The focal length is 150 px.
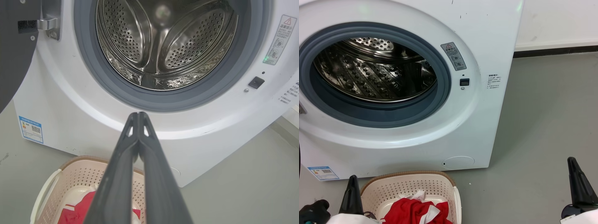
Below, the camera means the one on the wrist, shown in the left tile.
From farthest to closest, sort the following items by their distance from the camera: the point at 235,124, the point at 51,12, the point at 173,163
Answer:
the point at 173,163 → the point at 235,124 → the point at 51,12

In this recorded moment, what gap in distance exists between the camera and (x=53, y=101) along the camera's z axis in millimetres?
373

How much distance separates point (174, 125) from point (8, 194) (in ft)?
1.669

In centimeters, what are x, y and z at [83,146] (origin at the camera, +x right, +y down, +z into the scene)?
(-21.4, 11.0, 48.4)

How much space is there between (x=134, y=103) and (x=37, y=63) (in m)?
0.230

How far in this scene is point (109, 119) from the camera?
41.8 centimetres

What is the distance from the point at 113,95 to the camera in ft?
1.239

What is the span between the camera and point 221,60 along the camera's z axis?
340 mm

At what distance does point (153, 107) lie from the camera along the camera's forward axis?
38.4 centimetres

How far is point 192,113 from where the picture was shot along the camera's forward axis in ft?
1.286

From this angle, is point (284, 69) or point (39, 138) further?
point (39, 138)

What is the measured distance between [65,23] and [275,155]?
1419 millimetres

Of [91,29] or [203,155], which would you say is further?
[203,155]

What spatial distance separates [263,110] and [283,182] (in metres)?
0.904

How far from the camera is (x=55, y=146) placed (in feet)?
1.650

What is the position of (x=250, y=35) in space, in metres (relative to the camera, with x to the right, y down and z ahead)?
(0.175, -0.133, 0.267)

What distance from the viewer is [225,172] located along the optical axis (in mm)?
798

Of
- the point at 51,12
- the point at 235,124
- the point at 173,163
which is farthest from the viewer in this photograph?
the point at 173,163

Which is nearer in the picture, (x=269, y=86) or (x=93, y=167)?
(x=269, y=86)

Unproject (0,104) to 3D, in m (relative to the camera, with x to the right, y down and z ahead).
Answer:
(-0.260, -0.012, 0.247)

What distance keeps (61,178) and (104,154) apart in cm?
14.9

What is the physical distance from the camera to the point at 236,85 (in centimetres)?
33.2

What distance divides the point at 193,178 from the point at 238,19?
1.618 ft
